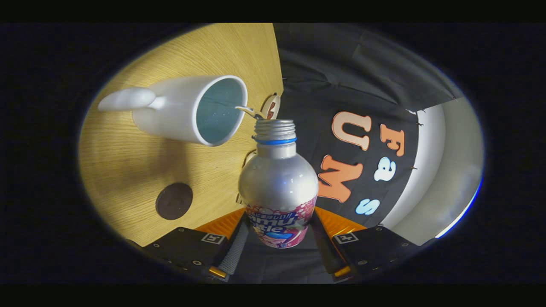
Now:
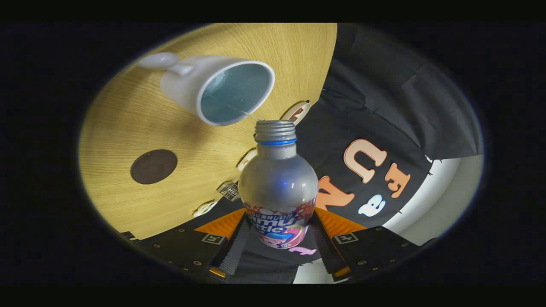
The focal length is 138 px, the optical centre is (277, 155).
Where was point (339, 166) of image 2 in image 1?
[334, 143]
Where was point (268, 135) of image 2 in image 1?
moved
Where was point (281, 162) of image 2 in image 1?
moved
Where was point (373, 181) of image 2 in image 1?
[372, 146]
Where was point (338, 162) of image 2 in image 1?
[330, 139]
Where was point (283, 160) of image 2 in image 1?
moved
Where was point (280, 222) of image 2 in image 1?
moved
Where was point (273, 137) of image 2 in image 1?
moved
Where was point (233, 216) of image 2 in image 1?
on the gripper
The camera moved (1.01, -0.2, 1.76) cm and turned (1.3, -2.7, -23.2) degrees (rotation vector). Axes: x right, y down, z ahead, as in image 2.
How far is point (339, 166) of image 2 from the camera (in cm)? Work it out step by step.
In image 1: (334, 143)
Lens distortion: small
With the camera's turn undone = (334, 143) rotated by (-1.3, 2.7, 23.2) degrees = (341, 171)
Shift in y = 171 - 166 = 5 px, too small to triangulate
Estimated depth: about 71.6 cm
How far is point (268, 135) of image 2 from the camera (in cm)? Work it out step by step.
In image 1: it moved, so can't triangulate
Estimated depth: about 9.1 cm
